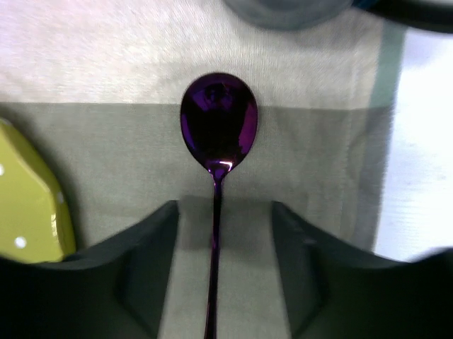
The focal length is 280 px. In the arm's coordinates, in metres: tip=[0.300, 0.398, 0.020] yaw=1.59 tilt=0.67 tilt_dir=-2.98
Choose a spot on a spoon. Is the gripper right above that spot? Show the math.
Spoon: at (219, 109)
Where the gripper would land: (225, 203)
Error right in the image ≈ 0.000 m
Error up in the image ≈ 0.051 m
Image right, in the arm's axes = (cos(yaw), sin(yaw)) = (cos(1.59), sin(1.59)) = (-0.019, 1.000)
Image up, in the arm's axes = (-sin(yaw), cos(yaw)) = (-1.000, -0.019)
Move = error right * image right + error up * image up = 0.000 * (-0.019, 1.000) + 0.051 * (-1.000, -0.019) = (-0.051, -0.001) m
Goal = tip + move = (0.300, 0.398) + (-0.051, -0.001) = (0.249, 0.397) m
Length of the move = sqrt((-0.051)^2 + (-0.001)^2) = 0.051 m
Lined up (within 0.02 m)? 0.051 >= 0.02, so no
